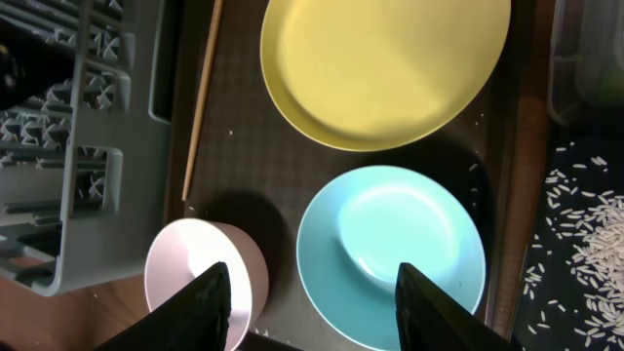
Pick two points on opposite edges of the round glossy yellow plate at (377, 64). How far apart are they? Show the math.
Physical span ≈ 17.0 cm
Edges: (264, 75), (488, 75)
Apparent span = 488 − 264 = 224 px
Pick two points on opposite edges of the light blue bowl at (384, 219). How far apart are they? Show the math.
Physical span ≈ 11.8 cm
Edges: (306, 293), (468, 214)
Apparent span = √((468 − 306)² + (293 − 214)²) = 180 px
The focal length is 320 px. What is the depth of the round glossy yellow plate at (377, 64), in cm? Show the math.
Depth = focal length × physical span / apparent span = 320 × 17.0 / 224 = 24.3 cm
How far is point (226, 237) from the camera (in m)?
0.254
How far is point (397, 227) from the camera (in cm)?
24.0
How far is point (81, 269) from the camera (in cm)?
27.2
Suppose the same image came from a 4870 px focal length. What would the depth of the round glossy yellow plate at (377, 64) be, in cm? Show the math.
Depth = focal length × physical span / apparent span = 4870 × 17.0 / 224 = 369.6 cm
